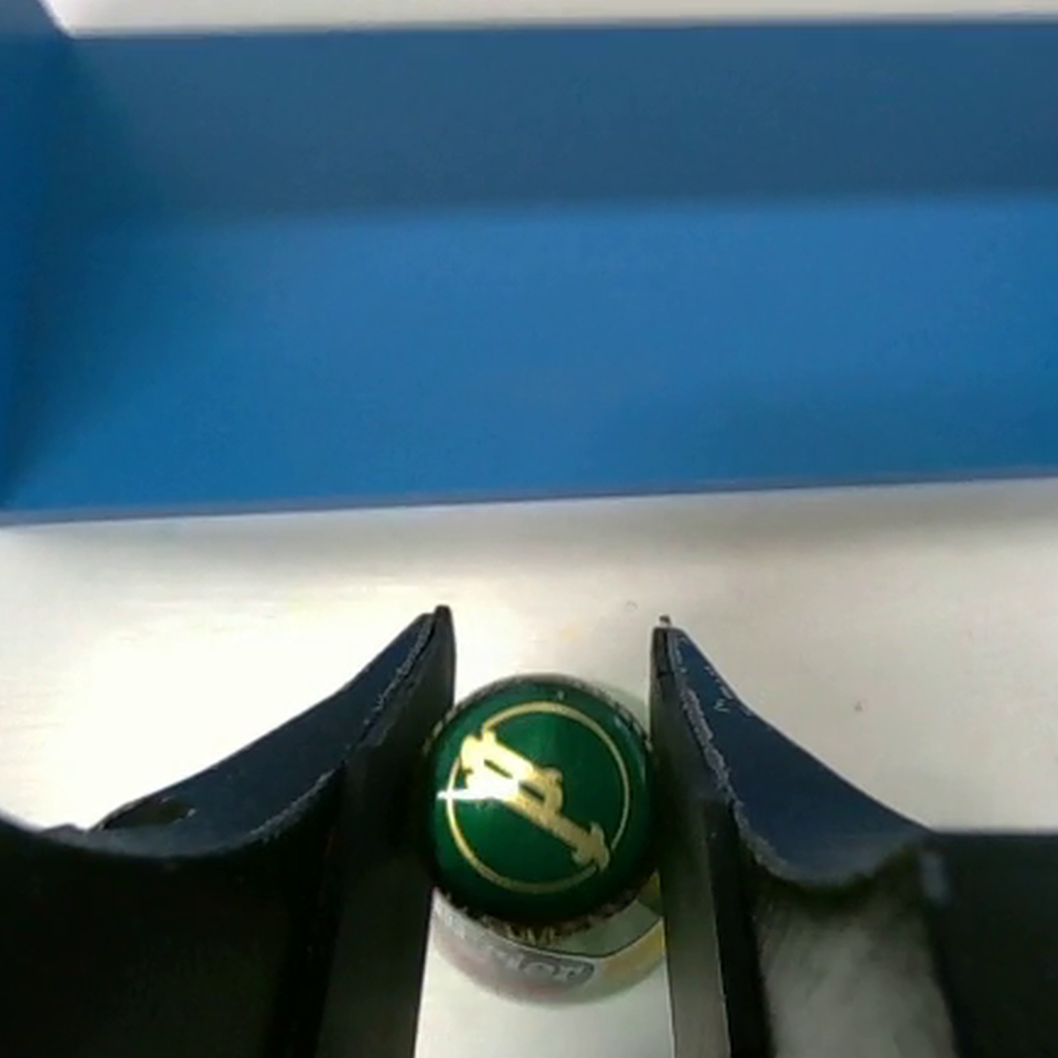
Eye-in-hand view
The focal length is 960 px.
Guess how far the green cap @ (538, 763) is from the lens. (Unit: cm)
10.1

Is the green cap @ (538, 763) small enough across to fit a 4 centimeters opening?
yes

